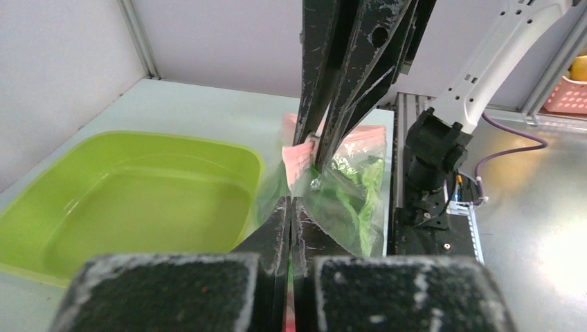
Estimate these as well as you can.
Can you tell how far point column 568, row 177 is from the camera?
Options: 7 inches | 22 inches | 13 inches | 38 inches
22 inches

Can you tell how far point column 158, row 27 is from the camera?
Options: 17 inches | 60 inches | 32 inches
32 inches

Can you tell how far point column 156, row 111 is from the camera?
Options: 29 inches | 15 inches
29 inches

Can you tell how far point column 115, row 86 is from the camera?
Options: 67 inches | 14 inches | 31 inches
31 inches

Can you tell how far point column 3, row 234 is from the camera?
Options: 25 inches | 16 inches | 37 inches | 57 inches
16 inches

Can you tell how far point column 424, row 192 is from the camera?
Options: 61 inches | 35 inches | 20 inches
20 inches

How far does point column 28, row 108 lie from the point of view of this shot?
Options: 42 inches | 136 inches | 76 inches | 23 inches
23 inches

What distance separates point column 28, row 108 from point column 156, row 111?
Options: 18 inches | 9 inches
9 inches

